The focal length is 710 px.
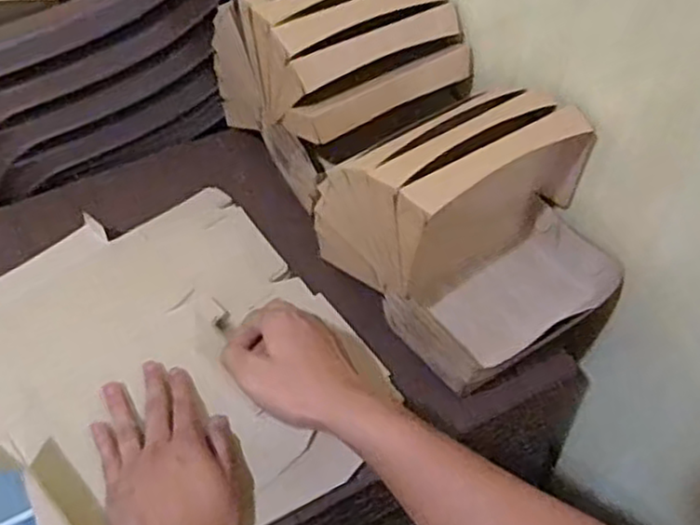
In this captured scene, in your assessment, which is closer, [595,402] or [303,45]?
[303,45]

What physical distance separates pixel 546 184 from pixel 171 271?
0.361 m

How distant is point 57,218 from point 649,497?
2.228ft

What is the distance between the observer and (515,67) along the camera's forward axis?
0.643 meters

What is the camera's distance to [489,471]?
1.518 feet

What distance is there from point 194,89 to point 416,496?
534 mm

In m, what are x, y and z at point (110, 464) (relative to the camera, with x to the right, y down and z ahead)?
(-0.185, 0.155, 0.549)

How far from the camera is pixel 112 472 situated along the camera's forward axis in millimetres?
543

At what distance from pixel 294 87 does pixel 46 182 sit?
31.3 cm

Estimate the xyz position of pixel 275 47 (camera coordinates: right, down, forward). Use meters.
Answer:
(-0.066, -0.192, 0.636)

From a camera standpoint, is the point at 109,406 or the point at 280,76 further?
the point at 280,76

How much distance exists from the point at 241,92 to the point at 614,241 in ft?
1.351

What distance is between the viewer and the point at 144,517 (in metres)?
0.493

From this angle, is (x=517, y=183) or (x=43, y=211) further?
(x=43, y=211)

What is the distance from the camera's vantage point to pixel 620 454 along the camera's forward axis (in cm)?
73.4

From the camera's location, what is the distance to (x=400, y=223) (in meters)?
0.538

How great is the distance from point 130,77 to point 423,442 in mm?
525

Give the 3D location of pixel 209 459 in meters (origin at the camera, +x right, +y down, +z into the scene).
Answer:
(-0.104, 0.146, 0.529)

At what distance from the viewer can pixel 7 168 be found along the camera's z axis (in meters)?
0.735

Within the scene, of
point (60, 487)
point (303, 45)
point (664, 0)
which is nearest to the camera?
point (664, 0)

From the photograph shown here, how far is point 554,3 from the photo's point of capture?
576 mm

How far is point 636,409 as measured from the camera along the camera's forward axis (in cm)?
68.7

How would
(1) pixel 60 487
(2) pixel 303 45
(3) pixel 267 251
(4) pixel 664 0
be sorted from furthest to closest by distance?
(3) pixel 267 251 → (2) pixel 303 45 → (1) pixel 60 487 → (4) pixel 664 0
